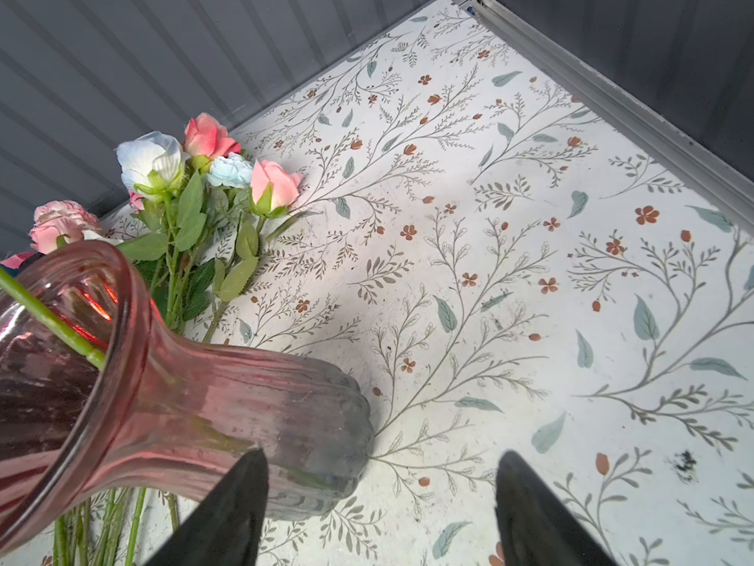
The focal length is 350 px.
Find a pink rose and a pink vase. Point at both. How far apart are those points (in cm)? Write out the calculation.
Pink rose: pixel (209, 142), depth ≈ 42.5 cm
Pink vase: pixel (28, 431), depth ≈ 13.9 cm
Offset in the image plane ≈ 21.6 cm
Depth offset = 42.5 - 13.9 = 28.6 cm
Total distance = sqrt(offset in the image plane^2 + depth offset^2) = sqrt(21.6^2 + 28.6^2) = 35.8 cm
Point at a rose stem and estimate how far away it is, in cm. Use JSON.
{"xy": [87, 351], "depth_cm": 15.0}
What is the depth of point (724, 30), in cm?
26.9
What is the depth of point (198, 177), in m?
0.417
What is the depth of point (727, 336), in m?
0.229
